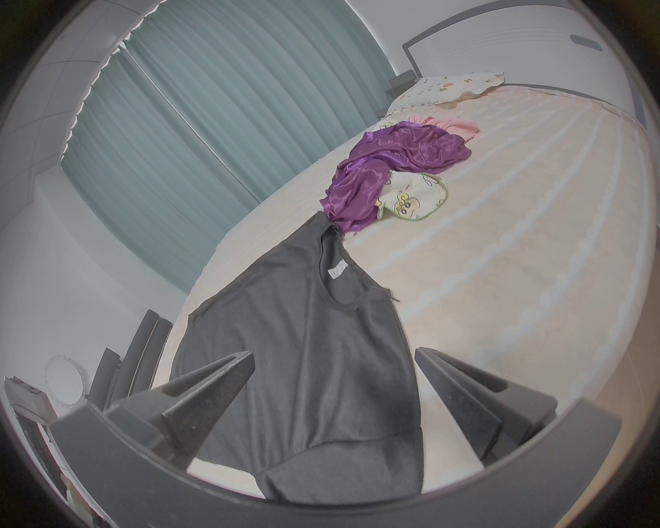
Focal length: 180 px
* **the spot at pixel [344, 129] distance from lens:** 1294mm
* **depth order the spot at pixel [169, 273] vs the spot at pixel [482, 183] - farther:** the spot at pixel [169, 273]
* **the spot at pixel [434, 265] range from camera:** 183mm
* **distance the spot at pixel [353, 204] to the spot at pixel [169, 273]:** 2529mm
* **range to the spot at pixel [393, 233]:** 254mm
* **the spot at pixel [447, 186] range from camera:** 245mm
